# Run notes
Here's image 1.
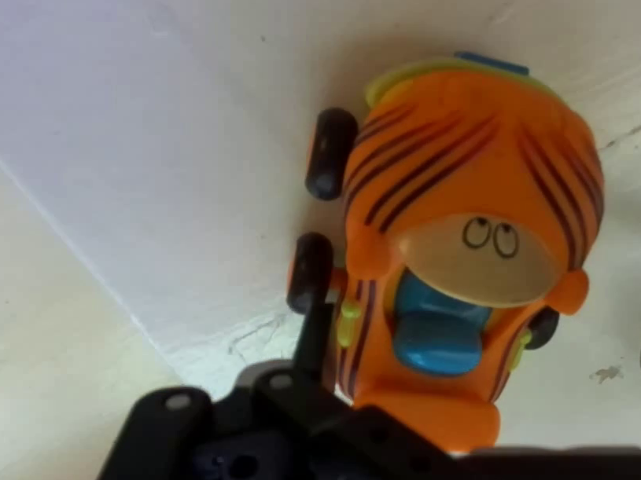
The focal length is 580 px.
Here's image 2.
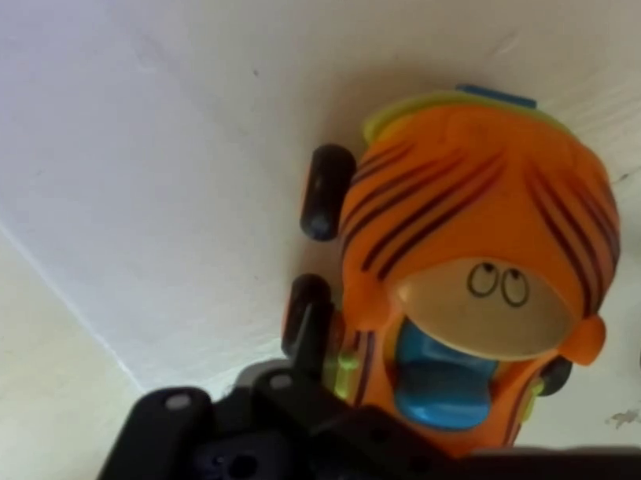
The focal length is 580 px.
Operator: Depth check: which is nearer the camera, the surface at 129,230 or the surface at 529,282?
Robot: surface at 529,282
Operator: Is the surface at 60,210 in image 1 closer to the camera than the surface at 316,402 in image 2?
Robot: No.
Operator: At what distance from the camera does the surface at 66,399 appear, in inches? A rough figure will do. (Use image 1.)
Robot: 19
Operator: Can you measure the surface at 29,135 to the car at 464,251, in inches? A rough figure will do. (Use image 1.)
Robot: 6
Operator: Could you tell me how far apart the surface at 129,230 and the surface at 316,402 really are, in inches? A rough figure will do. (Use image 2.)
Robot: 4
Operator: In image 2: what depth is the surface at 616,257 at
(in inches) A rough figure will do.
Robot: 6
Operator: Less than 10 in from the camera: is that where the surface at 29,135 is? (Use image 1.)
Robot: Yes.
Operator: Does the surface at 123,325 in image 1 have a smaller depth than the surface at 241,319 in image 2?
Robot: No.
